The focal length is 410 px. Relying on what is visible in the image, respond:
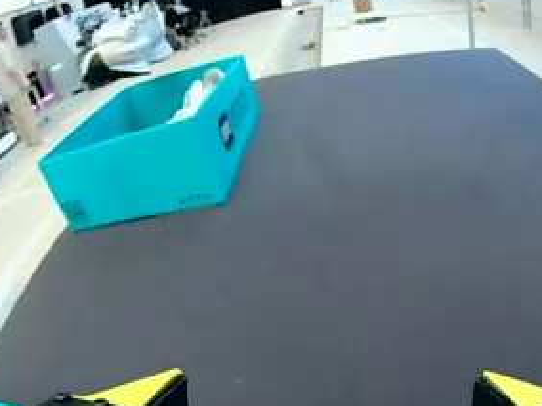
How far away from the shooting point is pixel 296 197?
554 millimetres

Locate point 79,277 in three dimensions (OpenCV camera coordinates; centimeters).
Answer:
(-28.2, 10.2, 53.4)

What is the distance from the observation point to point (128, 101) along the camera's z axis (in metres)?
0.885

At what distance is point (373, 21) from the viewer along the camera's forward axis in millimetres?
5377

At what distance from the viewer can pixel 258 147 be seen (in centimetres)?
72.4

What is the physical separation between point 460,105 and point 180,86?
592 millimetres

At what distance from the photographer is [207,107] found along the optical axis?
22.34 inches

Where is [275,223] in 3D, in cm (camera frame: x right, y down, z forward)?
(0.6, 2.7, 51.3)

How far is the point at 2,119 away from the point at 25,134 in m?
0.649

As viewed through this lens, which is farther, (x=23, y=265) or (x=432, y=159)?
(x=23, y=265)

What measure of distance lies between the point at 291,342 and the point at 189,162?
303 mm

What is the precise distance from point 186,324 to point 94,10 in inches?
325.75

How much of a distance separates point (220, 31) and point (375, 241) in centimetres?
775.5

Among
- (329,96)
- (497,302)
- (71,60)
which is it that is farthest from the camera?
(71,60)

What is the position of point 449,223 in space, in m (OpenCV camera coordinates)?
(0.201, 0.023, 0.425)

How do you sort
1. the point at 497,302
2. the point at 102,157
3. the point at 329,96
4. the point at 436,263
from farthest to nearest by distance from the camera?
the point at 329,96
the point at 102,157
the point at 436,263
the point at 497,302

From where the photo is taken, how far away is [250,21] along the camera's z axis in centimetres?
740.0

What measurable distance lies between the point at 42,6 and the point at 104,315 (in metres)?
8.703

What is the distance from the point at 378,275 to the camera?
15.43 inches

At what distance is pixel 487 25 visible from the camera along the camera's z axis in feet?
14.719

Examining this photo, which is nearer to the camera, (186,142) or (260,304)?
(260,304)

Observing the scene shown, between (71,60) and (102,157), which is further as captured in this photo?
(71,60)

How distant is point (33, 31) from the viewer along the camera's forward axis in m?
6.441
